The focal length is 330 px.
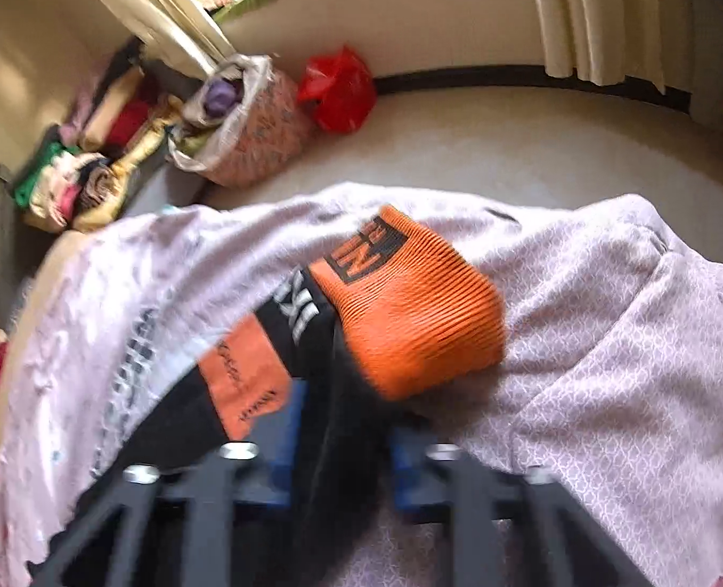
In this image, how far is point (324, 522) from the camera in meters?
0.09

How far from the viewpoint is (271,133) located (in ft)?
3.47

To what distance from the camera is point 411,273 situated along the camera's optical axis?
10.8 centimetres

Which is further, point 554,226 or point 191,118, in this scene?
point 191,118

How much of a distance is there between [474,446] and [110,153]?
1574mm

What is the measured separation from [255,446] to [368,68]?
140.1 centimetres

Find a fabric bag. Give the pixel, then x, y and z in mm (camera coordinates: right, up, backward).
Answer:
(248, 123), at (-385, 601, -989)

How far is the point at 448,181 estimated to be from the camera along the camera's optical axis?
0.86 m

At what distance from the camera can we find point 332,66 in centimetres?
102.4

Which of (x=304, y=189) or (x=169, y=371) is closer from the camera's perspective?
(x=169, y=371)

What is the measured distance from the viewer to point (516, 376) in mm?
96

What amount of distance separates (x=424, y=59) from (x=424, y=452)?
52.24 inches

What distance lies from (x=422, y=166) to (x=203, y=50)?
3.600 ft

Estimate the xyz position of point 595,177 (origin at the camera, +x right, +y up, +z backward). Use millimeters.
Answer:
(625, 314, -666)

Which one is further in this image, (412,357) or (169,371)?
(169,371)

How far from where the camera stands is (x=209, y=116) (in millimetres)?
989

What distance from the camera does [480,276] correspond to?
0.10m

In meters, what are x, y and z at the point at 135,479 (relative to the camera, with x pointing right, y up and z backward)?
(-0.055, -0.046, -0.056)

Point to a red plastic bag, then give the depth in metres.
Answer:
(338, 91), 1.022 metres
